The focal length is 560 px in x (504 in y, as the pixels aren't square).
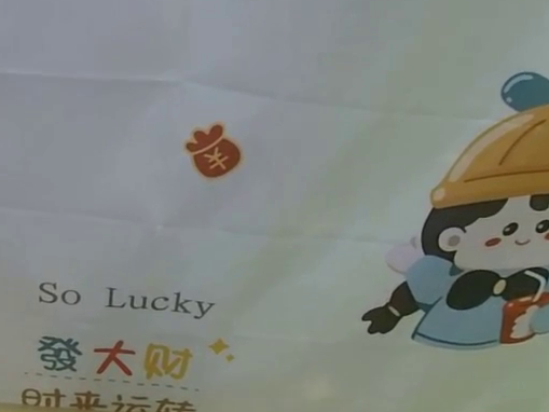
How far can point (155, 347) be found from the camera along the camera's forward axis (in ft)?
2.249

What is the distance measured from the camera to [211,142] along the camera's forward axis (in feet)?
1.900

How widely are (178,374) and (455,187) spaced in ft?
1.354

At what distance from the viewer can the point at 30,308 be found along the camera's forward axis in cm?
62.7

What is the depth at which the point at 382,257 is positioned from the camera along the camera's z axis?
67.5 centimetres

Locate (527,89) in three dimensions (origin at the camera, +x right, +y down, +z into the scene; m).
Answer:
(0.240, -0.123, 0.640)

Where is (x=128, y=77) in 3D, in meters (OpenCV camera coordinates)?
(-0.142, -0.140, 0.544)

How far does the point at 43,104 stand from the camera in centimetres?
53.4

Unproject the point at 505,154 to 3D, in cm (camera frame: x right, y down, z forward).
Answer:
(22.8, -5.4, 64.8)

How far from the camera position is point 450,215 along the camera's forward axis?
26.43 inches

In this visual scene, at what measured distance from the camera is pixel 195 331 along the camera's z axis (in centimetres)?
68.3

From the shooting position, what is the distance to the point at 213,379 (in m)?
0.722

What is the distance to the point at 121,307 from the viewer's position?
0.647 meters

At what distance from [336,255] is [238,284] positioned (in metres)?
0.118
